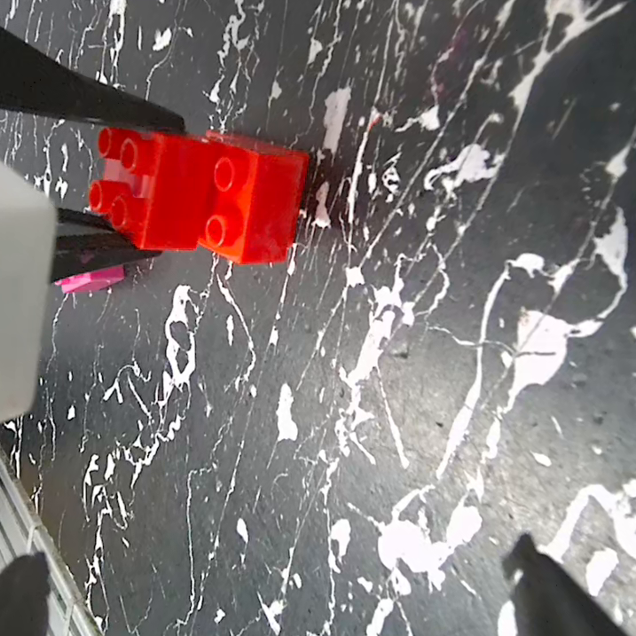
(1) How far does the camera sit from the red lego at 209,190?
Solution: About 6.8 in.
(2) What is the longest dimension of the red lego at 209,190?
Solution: About 2.3 in.
